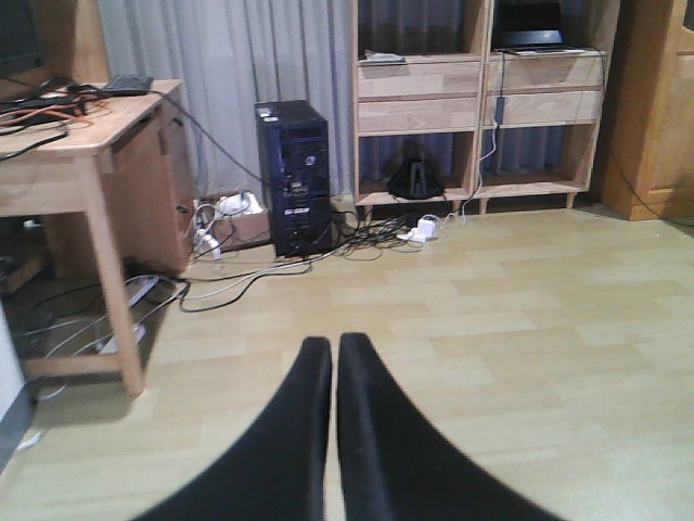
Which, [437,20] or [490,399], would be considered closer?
[490,399]

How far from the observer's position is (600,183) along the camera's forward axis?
278.2 centimetres

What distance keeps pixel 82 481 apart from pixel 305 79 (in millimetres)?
2083

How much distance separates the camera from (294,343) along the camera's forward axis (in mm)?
1737

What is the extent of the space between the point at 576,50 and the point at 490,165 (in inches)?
29.75

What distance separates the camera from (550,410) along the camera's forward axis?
56.26 inches

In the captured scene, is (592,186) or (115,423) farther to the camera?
(592,186)

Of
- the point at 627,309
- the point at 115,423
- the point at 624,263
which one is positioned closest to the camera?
the point at 115,423

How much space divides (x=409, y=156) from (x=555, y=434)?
177.0 centimetres

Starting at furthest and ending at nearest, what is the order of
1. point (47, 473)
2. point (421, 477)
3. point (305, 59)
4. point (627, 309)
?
point (305, 59)
point (627, 309)
point (47, 473)
point (421, 477)

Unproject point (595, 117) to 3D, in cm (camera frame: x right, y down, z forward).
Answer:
(122.5, -56.5, 253.9)

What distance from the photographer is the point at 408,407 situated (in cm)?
8.5

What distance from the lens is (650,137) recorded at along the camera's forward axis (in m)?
2.413

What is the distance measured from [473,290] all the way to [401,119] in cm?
87.4

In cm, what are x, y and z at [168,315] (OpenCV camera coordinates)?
(-58.9, 27.4, 191.8)

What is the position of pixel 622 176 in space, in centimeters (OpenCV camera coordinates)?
(138.7, -29.7, 260.6)

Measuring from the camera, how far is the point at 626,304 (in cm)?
190.1

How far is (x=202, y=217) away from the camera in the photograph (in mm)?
2422

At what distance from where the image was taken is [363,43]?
8.720 feet

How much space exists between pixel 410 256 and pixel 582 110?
3.570ft

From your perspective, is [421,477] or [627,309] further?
[627,309]

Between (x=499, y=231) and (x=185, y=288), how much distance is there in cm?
142.6

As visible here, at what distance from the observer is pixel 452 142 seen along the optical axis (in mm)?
2831
